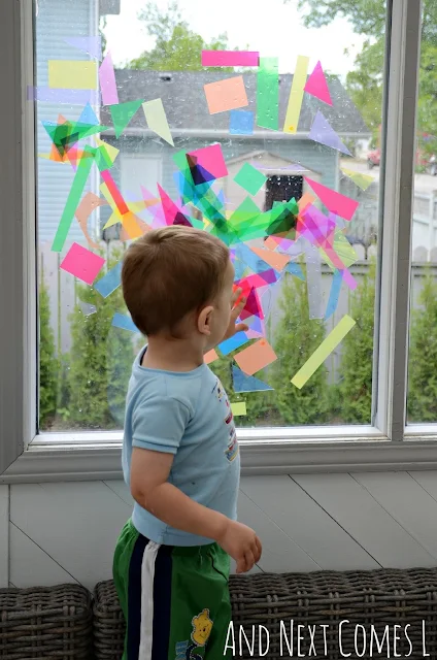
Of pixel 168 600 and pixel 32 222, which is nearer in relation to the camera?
pixel 168 600

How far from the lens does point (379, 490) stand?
2.03 m

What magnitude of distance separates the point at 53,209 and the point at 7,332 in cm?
31

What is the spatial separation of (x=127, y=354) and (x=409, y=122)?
887 millimetres

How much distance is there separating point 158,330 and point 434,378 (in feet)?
3.07

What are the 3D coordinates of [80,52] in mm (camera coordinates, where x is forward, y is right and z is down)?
(1888, -321, -648)

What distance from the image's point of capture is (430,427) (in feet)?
6.90

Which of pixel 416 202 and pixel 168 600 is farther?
pixel 416 202

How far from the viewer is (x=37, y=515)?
1.91m

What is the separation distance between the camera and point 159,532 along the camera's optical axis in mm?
1541

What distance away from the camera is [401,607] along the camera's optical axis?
1884 mm

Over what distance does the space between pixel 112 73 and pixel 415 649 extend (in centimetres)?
152

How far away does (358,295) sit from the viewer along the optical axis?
2.05 m

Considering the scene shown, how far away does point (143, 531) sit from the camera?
1.56 metres

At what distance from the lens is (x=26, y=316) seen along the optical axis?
1882mm

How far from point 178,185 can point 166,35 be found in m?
0.35

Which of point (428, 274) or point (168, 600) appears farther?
point (428, 274)

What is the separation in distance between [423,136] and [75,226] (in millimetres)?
893

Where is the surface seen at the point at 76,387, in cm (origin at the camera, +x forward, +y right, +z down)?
(199, -35, 14)

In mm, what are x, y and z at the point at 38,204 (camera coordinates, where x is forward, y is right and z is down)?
(1919, -427, -297)

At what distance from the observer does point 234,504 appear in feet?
5.23
